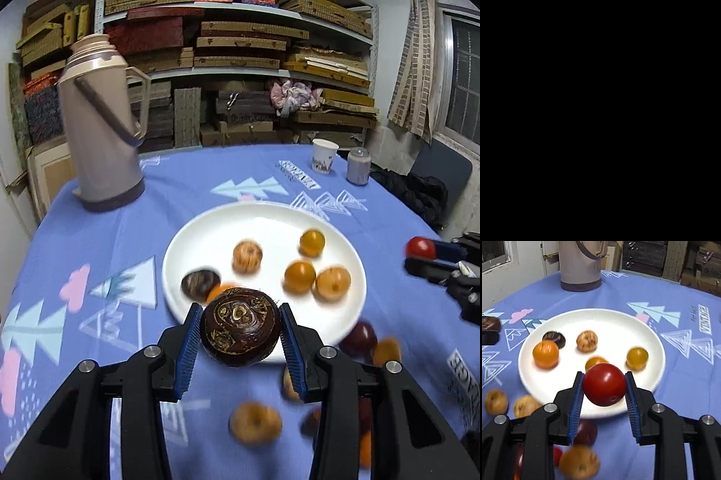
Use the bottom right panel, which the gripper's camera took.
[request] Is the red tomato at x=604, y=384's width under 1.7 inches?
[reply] yes
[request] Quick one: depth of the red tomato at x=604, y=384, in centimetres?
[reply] 10
